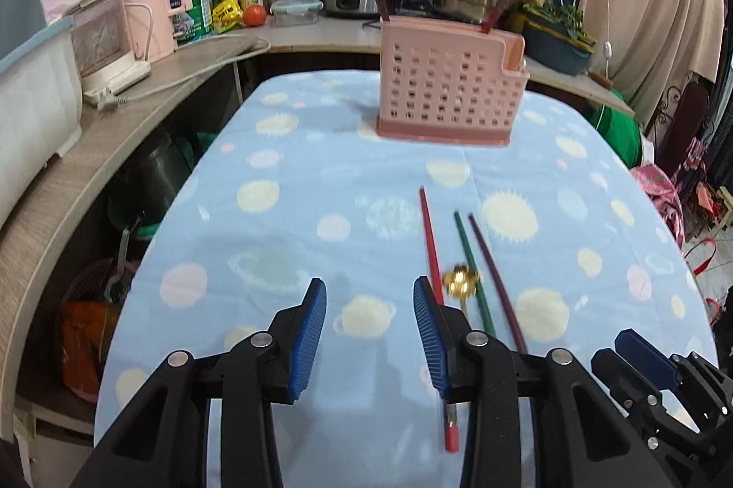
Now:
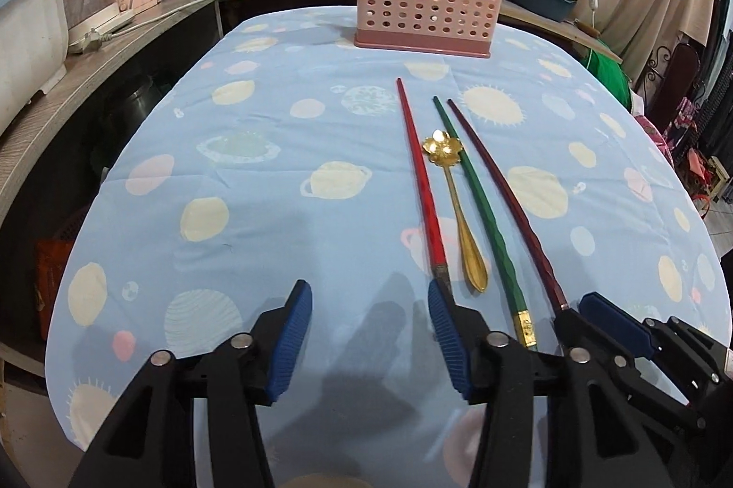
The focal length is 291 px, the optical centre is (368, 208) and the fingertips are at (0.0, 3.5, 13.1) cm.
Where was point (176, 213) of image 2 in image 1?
[217, 335]
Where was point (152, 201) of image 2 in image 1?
[190, 318]
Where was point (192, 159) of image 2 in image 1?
[224, 276]
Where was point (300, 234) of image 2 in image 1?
[335, 365]
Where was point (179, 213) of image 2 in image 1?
[222, 336]
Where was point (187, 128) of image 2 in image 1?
[214, 234]
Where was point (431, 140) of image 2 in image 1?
[451, 278]
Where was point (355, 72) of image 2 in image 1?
[378, 178]
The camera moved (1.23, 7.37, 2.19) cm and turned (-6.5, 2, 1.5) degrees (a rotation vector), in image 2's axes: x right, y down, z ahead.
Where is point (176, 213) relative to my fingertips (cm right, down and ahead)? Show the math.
Same point in image 1: (217, 335)
Lens distortion: too large to triangulate
Depth by eye ≈ 16.2 cm
Right of the camera ≈ -12.8 cm
Down from the camera ≈ 0.3 cm
Offset = (right, down, depth) - fingertips = (-12.8, 0.3, 16.2) - (0.0, 3.5, 13.1) = (-12.8, -3.2, 3.1) cm
Would closing now pinch that exact spot? no
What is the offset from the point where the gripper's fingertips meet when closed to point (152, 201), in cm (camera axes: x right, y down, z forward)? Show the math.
Same point in image 1: (190, 318)
Lens distortion: too large to triangulate
Depth by eye ≈ 16.7 cm
Right of the camera ≈ -15.6 cm
Down from the camera ≈ -0.5 cm
Offset = (right, down, depth) - fingertips = (-15.6, -0.5, 16.7) - (0.0, 3.5, 13.1) = (-15.6, -4.0, 3.6) cm
Would closing now pinch that exact spot? no
